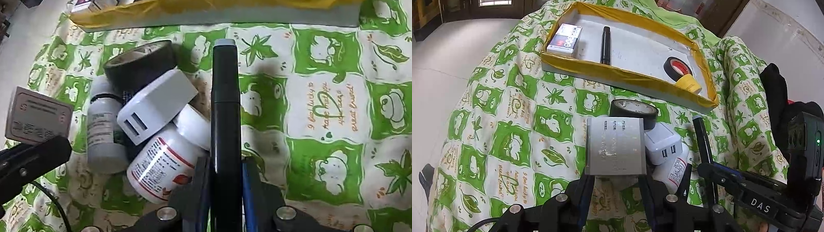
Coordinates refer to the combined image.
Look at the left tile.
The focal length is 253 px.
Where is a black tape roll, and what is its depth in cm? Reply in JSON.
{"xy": [141, 64], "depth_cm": 17.3}
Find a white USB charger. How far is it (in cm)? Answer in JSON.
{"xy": [155, 113], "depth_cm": 14.0}
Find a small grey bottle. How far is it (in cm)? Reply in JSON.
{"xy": [102, 126], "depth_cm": 16.9}
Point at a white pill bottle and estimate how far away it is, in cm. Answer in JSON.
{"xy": [161, 163], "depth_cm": 13.7}
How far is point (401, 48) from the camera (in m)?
0.140
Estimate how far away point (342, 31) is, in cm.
15.7
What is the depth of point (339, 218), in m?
0.115
